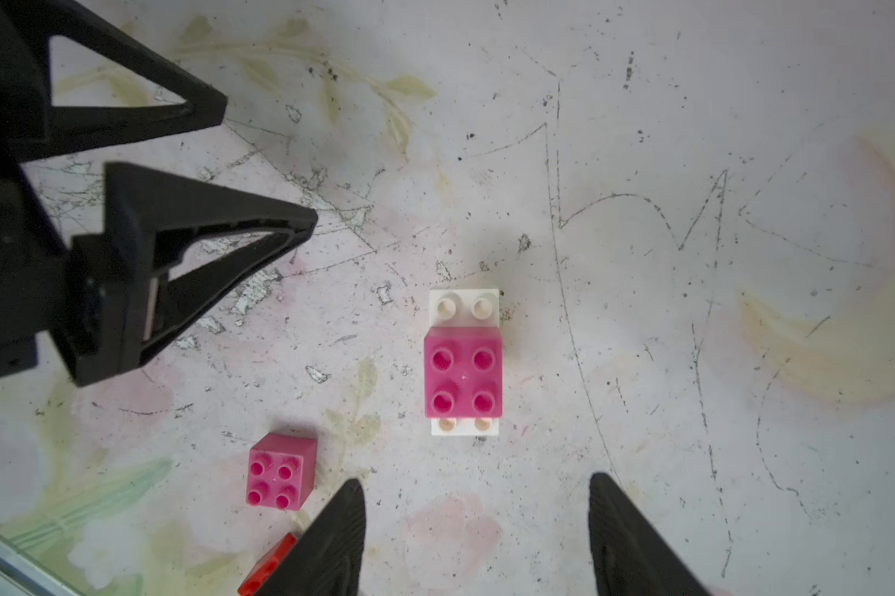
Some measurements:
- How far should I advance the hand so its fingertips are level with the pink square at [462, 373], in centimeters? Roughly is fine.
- That'd be 6 cm.
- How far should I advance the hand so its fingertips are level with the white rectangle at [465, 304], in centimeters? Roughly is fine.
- That'd be 8 cm.
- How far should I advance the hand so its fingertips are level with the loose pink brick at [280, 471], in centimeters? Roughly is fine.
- That'd be 8 cm.
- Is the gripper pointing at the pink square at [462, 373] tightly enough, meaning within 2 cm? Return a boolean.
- True
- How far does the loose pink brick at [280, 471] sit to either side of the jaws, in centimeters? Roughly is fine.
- I'd say 11 cm to the left.
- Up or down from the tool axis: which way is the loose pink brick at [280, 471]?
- Move the gripper down.
